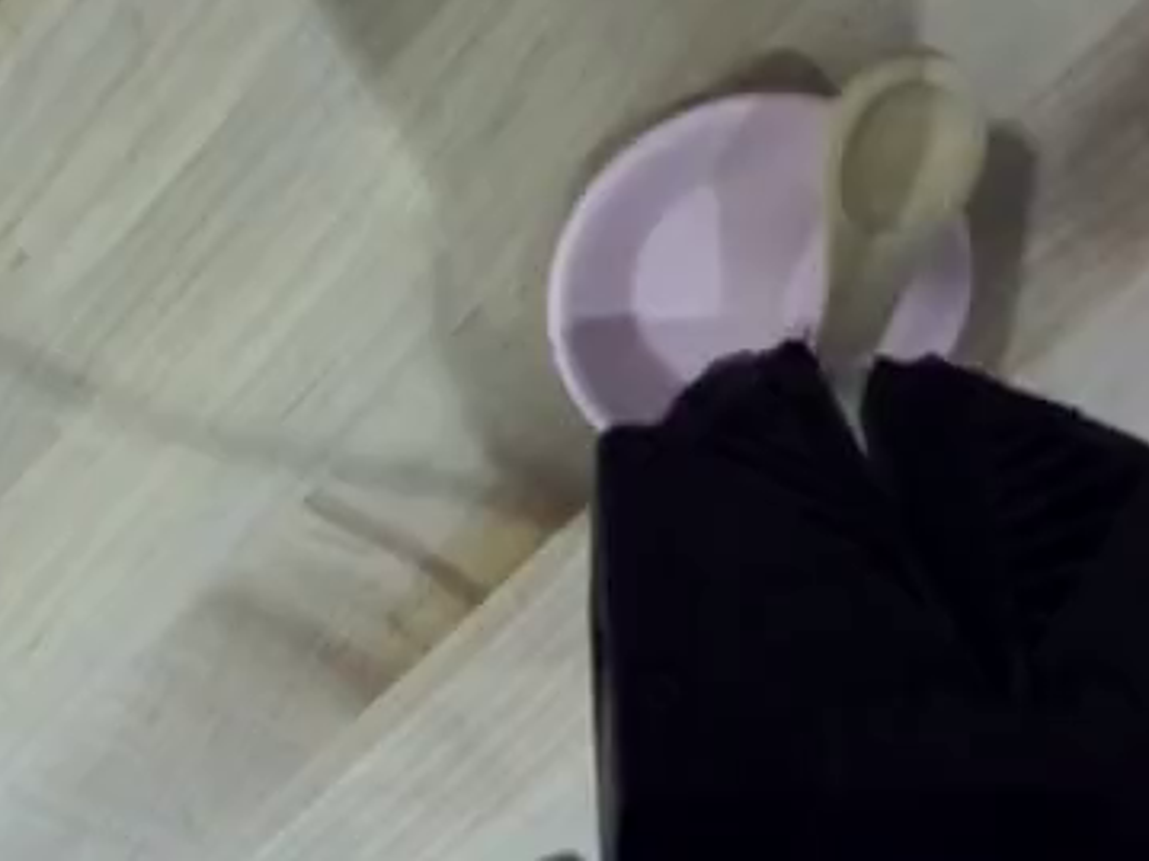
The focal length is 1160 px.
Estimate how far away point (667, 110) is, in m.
0.211
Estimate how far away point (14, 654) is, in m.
0.247
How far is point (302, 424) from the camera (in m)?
0.230
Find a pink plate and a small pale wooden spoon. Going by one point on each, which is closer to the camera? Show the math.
Pink plate: pixel (689, 283), depth ~ 22.1 cm
Small pale wooden spoon: pixel (910, 136), depth ~ 18.5 cm
Compare the depths: 18.5 < 22.1
Closer to the camera: small pale wooden spoon
